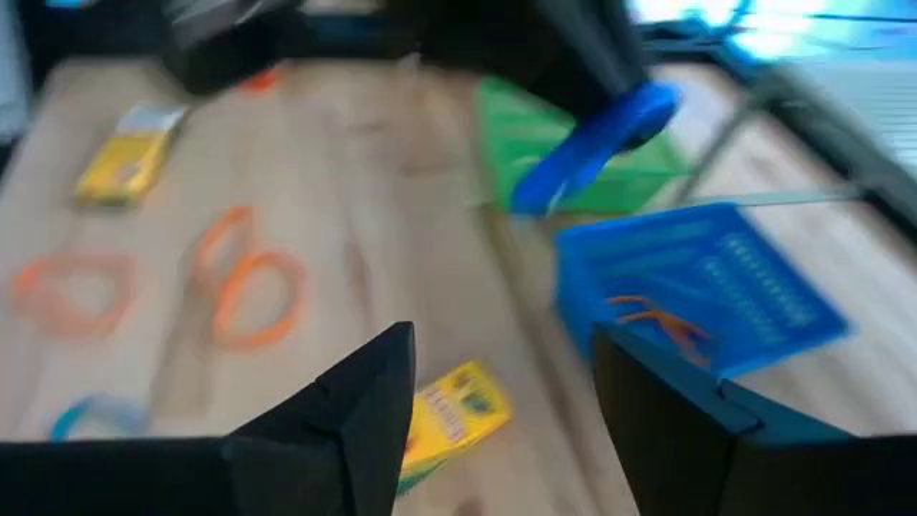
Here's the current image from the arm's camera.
- Up or down, in the image from the gripper's camera, to point the fingers at the green basket at (526, 126)?
- Up.
- Please estimate how far the blue basket at (689, 257) lies ahead of the gripper tips along its pointing axis. Roughly is fine.
- Roughly 24 centimeters.
- Estimate how far the blue basket at (689, 257) sits to the left or right of the gripper tips. Roughly is fine.
- Right: 16 centimeters.
- What lateral offset separates the green basket at (526, 126) from the gripper's fingertips? Roughly is fine.
- Right: 4 centimeters.
